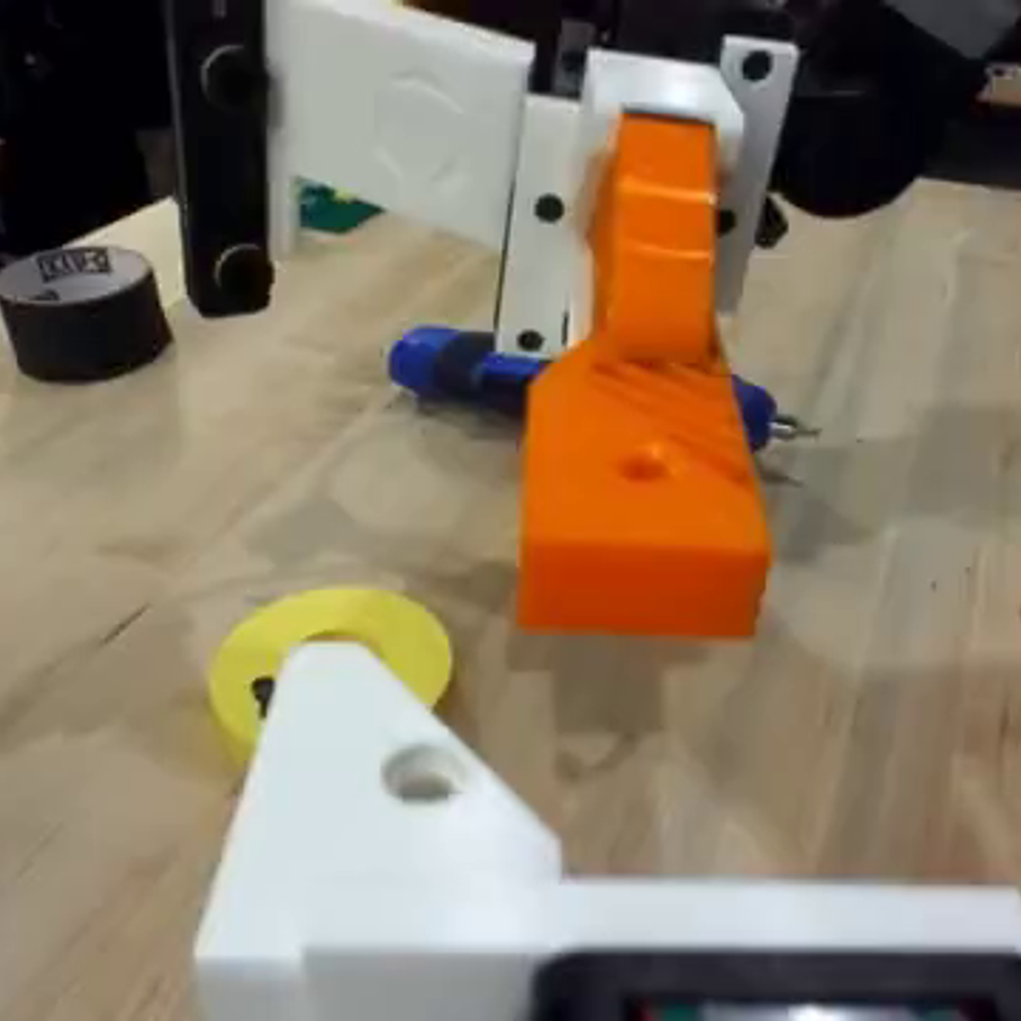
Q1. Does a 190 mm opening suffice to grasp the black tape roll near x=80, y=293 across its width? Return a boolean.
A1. true

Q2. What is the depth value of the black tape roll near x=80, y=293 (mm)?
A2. The black tape roll near x=80, y=293 sits about 595 mm away.

